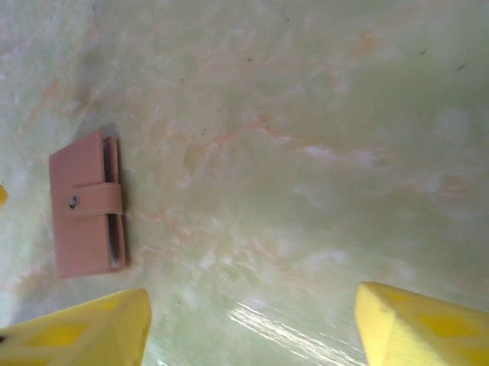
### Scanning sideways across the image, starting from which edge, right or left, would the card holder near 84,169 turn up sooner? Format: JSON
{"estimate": "left"}

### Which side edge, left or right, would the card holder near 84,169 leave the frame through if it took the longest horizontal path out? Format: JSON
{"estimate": "right"}

